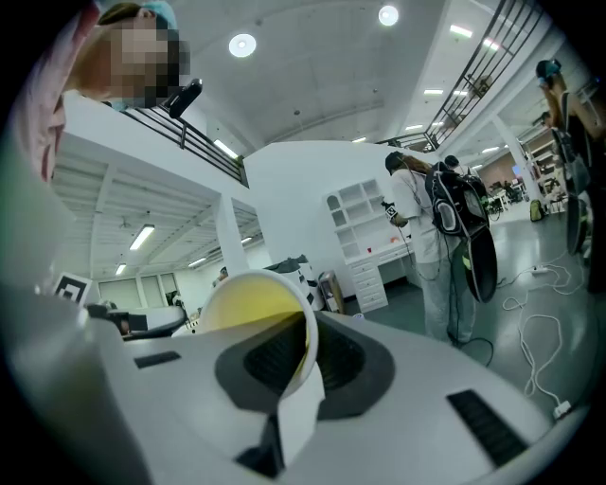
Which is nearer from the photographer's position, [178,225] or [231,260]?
[231,260]

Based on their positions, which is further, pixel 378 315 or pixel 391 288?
pixel 391 288

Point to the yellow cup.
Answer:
(255,304)

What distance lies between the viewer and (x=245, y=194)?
252.3 centimetres

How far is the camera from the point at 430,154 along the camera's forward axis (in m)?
2.175

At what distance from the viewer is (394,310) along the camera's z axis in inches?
60.41

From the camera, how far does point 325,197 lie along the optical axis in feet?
7.371

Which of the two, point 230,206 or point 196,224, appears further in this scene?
point 196,224

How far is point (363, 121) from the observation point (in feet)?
16.692

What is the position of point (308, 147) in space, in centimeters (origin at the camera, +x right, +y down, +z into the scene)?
(-2.3, -187.2, 254.8)

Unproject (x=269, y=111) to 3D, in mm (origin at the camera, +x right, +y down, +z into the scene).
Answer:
(-1379, -4475, 3810)

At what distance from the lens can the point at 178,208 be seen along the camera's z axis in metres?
1.973

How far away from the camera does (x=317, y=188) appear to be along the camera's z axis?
2.470 meters

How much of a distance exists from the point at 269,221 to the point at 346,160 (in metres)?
1.838

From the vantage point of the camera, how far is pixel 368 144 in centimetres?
233.4

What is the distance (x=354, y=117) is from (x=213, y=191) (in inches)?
252.61

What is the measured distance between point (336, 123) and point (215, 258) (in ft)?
24.148

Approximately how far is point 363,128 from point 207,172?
280.20 inches
